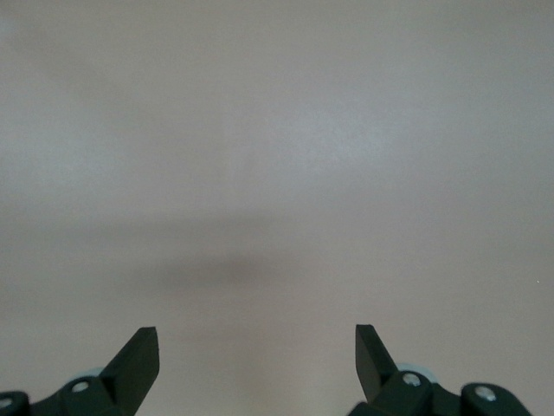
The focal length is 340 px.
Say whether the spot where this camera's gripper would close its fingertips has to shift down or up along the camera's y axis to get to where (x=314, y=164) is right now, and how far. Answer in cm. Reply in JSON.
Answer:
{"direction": "up", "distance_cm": 14.1}

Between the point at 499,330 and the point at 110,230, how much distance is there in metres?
0.759

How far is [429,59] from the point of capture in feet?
1.891

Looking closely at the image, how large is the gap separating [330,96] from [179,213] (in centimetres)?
34.6

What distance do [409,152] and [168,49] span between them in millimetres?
466

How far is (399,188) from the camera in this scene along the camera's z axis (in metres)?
0.604

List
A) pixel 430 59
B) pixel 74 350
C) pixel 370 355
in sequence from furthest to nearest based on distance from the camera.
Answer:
pixel 74 350, pixel 430 59, pixel 370 355

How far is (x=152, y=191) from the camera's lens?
0.621m

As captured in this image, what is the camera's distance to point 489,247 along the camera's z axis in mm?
609

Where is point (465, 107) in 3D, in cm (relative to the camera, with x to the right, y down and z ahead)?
(32.7, -18.0, 58.3)

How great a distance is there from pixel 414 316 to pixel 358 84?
439 millimetres

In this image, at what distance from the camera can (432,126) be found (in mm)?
589

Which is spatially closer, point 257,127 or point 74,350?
point 257,127

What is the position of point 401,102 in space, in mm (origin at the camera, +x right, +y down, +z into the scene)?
(215, -188, 587)

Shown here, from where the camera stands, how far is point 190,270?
24.99 inches

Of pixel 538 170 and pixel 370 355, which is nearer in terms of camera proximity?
pixel 370 355

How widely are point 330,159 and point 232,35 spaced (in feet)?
0.905

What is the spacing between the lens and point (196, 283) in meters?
0.637

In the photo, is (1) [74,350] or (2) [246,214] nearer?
(2) [246,214]

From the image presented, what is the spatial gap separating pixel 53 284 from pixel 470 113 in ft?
2.759

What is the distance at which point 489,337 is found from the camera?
628 mm

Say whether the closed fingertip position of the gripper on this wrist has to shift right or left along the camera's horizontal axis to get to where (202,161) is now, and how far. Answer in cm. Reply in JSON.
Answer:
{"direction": "left", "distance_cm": 12.8}

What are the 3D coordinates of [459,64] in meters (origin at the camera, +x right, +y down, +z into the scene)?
(0.312, -0.251, 0.576)

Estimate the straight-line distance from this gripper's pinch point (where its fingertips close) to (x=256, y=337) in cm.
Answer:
51.7

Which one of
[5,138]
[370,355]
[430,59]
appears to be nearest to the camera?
[370,355]

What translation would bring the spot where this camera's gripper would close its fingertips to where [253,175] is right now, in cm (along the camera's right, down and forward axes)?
(-3.6, -12.1, 44.7)

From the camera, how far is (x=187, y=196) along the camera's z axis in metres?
0.619
